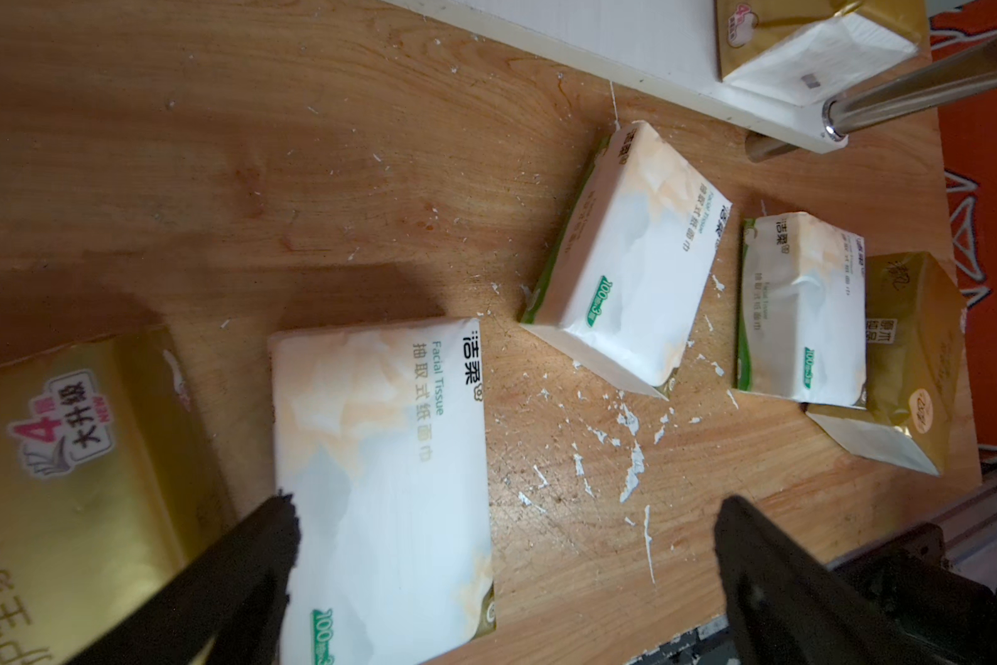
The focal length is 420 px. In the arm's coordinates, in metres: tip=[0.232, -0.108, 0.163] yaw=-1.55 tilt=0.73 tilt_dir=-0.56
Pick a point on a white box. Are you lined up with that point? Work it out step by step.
White box: at (378, 394)
Spot straight below the gripper: (404, 430)
Offset right in the picture ≈ -0.011 m
Offset up in the picture ≈ 0.015 m
Picture right, in the arm's axes = (cos(yaw), sin(yaw)) = (cos(-1.55), sin(-1.55)) = (0.021, -1.000)
Picture up, in the arm's axes = (-sin(yaw), cos(yaw)) = (1.000, 0.021)
Move = offset right × picture right + offset up × picture up = -0.011 × (0.021, -1.000) + 0.015 × (1.000, 0.021) = (0.015, 0.011) m
New position = tip + move = (0.232, -0.108) + (0.015, 0.011) = (0.247, -0.097) m
Length of the move = √(0.015² + 0.011²) = 0.019 m
Lined up (within 0.02 m)? 0.019 < 0.02, so yes
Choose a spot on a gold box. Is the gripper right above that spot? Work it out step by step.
Gold box: at (60, 498)
Spot straight below the gripper: (404, 430)
Offset right in the picture ≈ -0.100 m
Offset up in the picture ≈ -0.004 m
Picture right, in the arm's axes = (cos(yaw), sin(yaw)) = (cos(-1.55), sin(-1.55)) = (0.021, -1.000)
Picture up, in the arm's axes = (-sin(yaw), cos(yaw)) = (1.000, 0.021)
Move = offset right × picture right + offset up × picture up = -0.100 × (0.021, -1.000) + (-0.004) × (1.000, 0.021) = (-0.006, 0.100) m
New position = tip + move = (0.232, -0.108) + (-0.006, 0.100) = (0.226, -0.008) m
Length of the move = √((-0.006)² + 0.100²) = 0.100 m
Lined up (within 0.02 m)? 0.100 ≥ 0.02, so no
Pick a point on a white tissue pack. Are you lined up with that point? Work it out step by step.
White tissue pack: at (801, 339)
Spot straight below the gripper: (404, 430)
Offset right in the picture ≈ 0.282 m
Offset up in the picture ≈ 0.031 m
Picture right, in the arm's axes = (cos(yaw), sin(yaw)) = (cos(-1.55), sin(-1.55)) = (0.021, -1.000)
Picture up, in the arm's axes = (-sin(yaw), cos(yaw)) = (1.000, 0.021)
Move = offset right × picture right + offset up × picture up = 0.282 × (0.021, -1.000) + 0.031 × (1.000, 0.021) = (0.037, -0.281) m
New position = tip + move = (0.232, -0.108) + (0.037, -0.281) = (0.269, -0.389) m
Length of the move = √(0.037² + (-0.281)²) = 0.283 m
Lined up (within 0.02 m)? 0.283 ≥ 0.02, so no
